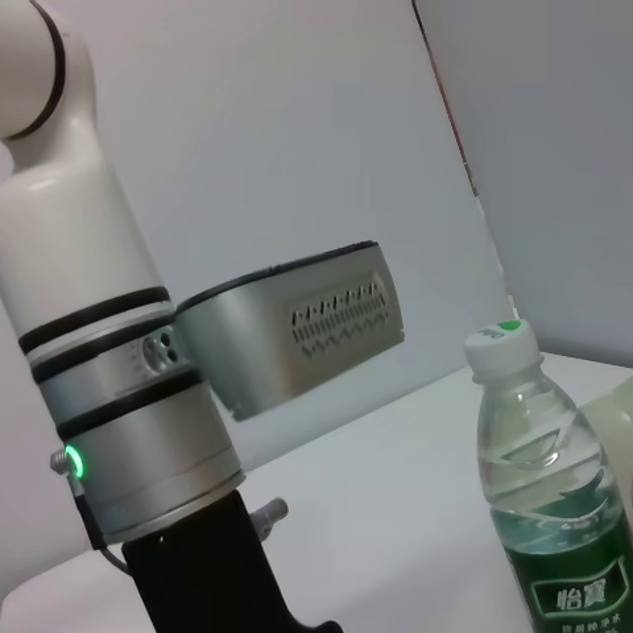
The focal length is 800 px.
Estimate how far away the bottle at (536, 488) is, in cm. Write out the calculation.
Real span ≈ 5.7 cm
Edge pixels: (490, 504), (610, 464)
Span in pixels = √((610 − 490)² + (504 − 464)²) = 126 px
Distance = focal length × real span ÷ span in pixels = 800 × 5.7 ÷ 126 = 36.2 cm
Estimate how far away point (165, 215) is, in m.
0.821
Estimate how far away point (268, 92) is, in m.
0.842
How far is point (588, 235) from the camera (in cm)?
75.8
